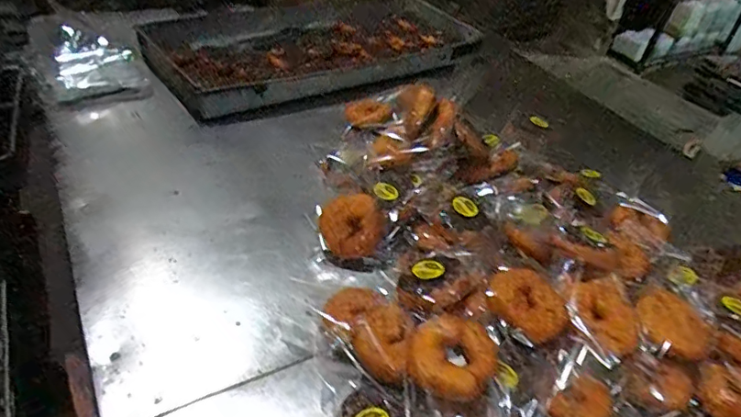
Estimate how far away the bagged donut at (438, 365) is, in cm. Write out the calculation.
Edge pixels: (407, 357), (498, 357)
Real span ≈ 10.2 cm
Apparent span = 498 − 407 = 91 px
Focal length ≈ 520 px
Depth = focal length × real span / apparent span = 520 × 10.2 / 91 = 58.3 cm
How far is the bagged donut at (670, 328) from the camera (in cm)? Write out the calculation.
Edge pixels: (638, 298), (709, 352)
Real span ≈ 11.5 cm
Apparent span = √((709 − 638)² + (352 − 298)²) = 89 px
Depth = focal length × real span / apparent span = 520 × 11.5 / 89 = 67.2 cm
